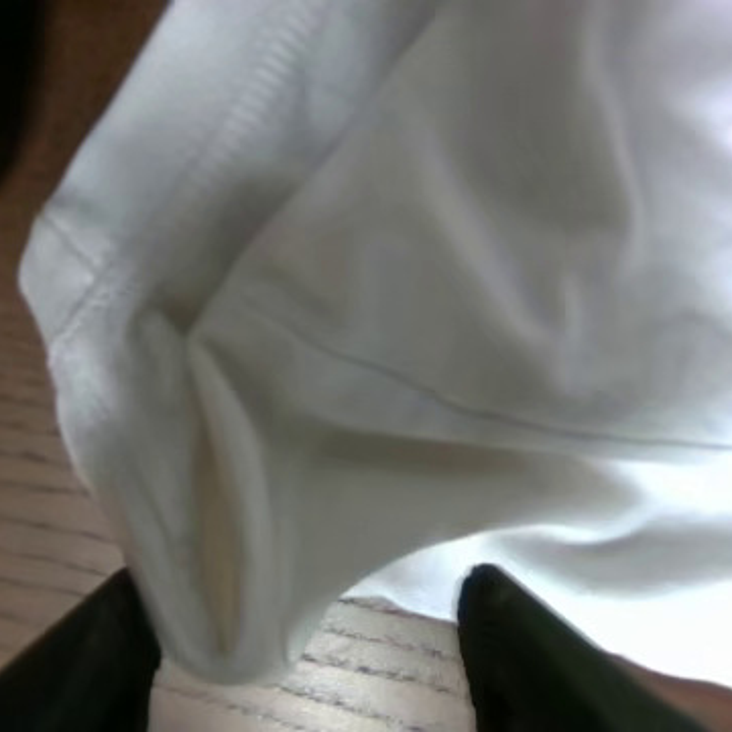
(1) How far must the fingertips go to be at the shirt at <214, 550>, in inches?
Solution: Distance is 0.9 in.
